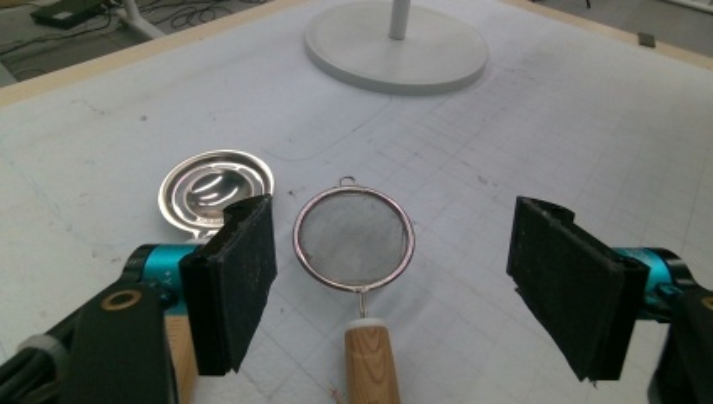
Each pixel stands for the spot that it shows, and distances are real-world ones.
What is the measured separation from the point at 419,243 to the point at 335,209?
6.1 centimetres

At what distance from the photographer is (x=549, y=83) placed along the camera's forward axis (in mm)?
392

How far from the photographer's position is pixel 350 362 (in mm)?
165

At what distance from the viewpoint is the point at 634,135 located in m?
0.34

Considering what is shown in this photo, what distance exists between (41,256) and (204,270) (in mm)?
215

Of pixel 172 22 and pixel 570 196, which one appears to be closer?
pixel 570 196

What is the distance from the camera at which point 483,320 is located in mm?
204

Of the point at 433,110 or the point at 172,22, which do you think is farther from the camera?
the point at 172,22

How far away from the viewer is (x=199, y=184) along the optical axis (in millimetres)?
242

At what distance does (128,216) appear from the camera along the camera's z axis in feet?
0.78

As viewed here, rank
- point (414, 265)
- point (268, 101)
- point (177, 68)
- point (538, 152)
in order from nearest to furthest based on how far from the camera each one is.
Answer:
point (414, 265) → point (538, 152) → point (268, 101) → point (177, 68)

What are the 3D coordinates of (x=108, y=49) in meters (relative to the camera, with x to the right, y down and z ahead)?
(-1.061, -0.647, 1.553)

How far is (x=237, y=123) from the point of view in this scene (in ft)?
1.01

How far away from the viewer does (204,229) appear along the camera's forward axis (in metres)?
0.22

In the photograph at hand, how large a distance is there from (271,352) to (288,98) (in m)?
0.23

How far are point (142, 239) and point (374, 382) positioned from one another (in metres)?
0.17

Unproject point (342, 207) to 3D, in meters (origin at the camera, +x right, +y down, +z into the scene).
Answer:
(-0.009, 0.005, 0.254)

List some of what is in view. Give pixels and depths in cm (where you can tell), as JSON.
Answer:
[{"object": "mesh strainer", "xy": [353, 236]}, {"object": "metal skimmer", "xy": [217, 184], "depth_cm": 24.4}]
